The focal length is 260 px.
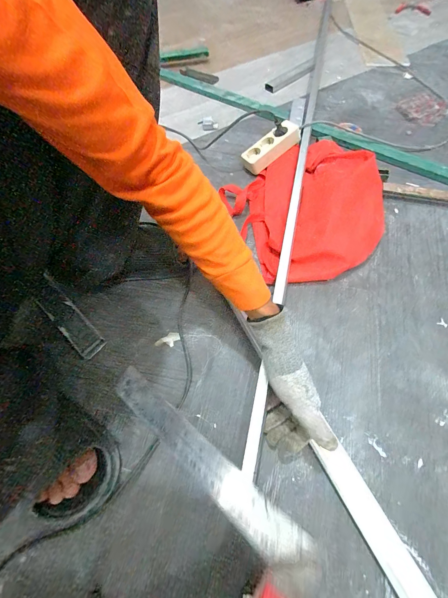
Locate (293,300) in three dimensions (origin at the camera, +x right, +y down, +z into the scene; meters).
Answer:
(0.140, -0.001, 0.514)

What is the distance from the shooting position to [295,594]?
260mm

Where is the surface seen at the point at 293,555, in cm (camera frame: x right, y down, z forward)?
(6.7, 23.7, 27.0)

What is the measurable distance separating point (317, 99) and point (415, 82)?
0.337m

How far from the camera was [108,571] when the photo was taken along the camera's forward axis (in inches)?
16.07

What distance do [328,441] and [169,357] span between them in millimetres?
293

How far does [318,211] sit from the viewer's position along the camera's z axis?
52.4cm

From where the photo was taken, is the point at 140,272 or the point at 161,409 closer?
the point at 161,409

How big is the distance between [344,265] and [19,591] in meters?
0.656

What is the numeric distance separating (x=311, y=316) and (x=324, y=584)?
35.2 cm

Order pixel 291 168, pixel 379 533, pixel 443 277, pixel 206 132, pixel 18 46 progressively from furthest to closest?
pixel 206 132, pixel 291 168, pixel 443 277, pixel 379 533, pixel 18 46

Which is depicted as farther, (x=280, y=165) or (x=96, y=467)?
(x=280, y=165)

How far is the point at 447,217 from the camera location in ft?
1.754

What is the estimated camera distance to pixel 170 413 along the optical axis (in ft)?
1.191

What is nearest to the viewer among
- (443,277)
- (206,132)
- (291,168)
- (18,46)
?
(18,46)

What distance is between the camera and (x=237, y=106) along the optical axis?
0.797m

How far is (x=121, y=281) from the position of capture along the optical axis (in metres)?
0.553

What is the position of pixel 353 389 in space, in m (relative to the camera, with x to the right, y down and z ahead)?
(0.220, 0.148, 0.443)

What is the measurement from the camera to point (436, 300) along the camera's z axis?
0.473 m

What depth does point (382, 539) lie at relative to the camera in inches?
14.03

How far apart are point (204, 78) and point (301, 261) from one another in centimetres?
81.7

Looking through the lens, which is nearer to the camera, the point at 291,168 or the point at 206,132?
the point at 291,168

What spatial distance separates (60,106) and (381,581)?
2.029 feet
